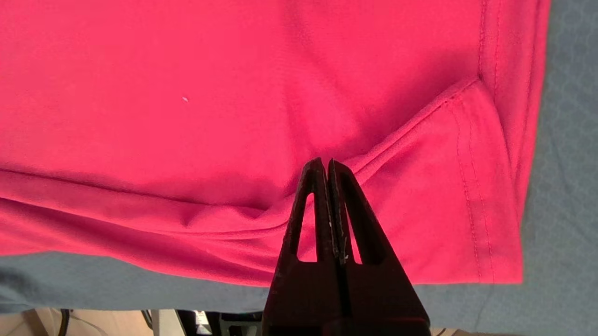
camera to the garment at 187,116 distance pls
6.8 inches

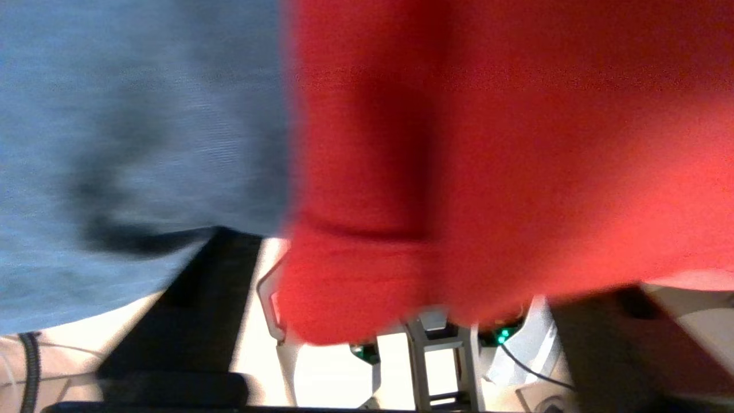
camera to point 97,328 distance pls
33.2 inches

